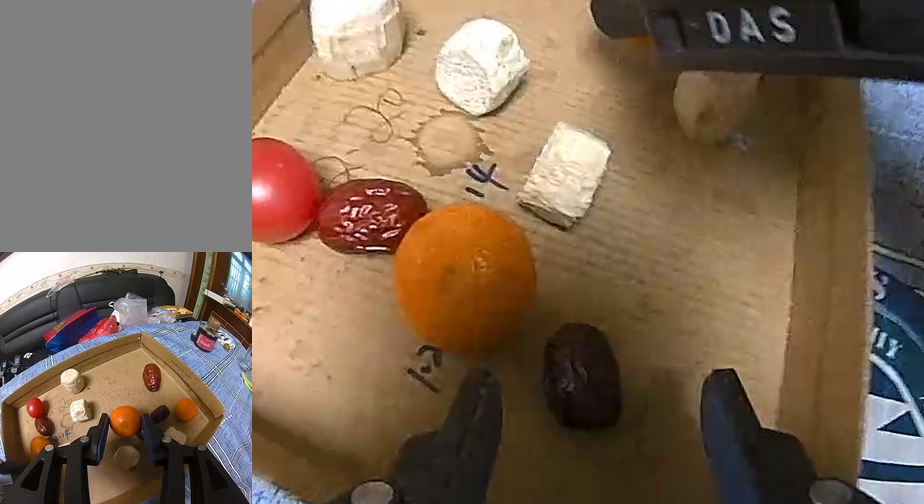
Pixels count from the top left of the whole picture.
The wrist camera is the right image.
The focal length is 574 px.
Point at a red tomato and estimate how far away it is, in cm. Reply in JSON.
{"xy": [267, 188], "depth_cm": 13.4}
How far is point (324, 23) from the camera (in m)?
0.167
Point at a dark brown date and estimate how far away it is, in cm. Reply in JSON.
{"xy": [582, 372], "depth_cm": 13.5}
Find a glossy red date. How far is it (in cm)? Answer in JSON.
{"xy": [371, 214], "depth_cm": 14.2}
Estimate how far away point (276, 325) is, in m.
0.139
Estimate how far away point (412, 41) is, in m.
0.203
